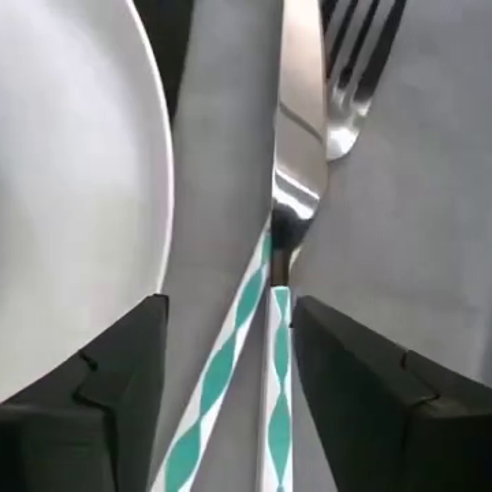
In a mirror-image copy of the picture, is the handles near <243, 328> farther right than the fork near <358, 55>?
Yes.

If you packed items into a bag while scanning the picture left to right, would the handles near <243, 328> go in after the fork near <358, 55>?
No.

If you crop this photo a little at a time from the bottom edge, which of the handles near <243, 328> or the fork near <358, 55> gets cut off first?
The handles.

